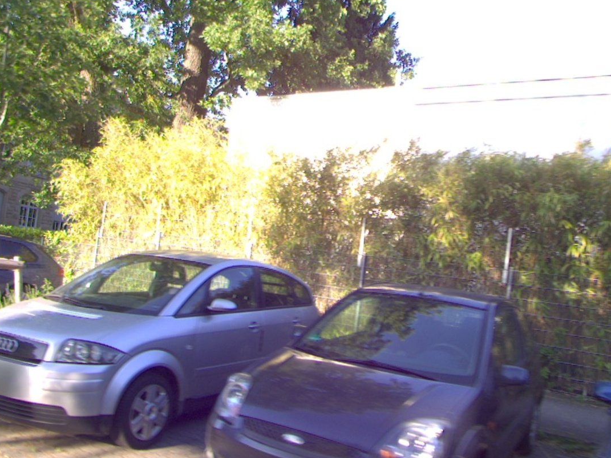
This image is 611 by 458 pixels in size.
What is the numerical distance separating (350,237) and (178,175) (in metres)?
3.66

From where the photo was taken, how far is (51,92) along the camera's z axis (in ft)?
23.4

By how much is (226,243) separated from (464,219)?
5108mm

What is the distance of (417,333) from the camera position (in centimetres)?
434

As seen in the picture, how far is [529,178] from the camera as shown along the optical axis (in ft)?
27.4

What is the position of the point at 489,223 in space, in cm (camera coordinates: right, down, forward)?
(286, -8, 861)

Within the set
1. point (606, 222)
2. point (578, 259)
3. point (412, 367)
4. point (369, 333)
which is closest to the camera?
point (412, 367)

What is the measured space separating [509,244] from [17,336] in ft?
22.1

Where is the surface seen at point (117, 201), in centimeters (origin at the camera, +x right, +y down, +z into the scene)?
(-429, -57, 1336)

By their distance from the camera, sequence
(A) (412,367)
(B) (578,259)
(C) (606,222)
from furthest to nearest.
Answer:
(B) (578,259), (C) (606,222), (A) (412,367)

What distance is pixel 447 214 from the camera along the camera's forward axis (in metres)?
8.94

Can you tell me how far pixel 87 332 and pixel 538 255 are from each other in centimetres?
660

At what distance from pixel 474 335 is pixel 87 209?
37.2 ft

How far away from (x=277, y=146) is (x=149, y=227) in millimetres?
3693

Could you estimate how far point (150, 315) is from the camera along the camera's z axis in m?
4.56

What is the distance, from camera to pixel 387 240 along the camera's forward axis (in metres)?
9.66

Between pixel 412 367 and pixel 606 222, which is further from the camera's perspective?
pixel 606 222

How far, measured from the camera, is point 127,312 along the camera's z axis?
4.46m

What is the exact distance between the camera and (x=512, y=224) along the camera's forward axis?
28.1 ft

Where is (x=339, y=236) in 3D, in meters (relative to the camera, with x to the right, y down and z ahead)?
(0.62, 0.14, 10.04)

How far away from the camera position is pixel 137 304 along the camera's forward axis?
4.80 m

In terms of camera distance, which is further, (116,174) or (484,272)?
(116,174)

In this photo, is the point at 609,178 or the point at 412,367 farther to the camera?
the point at 609,178
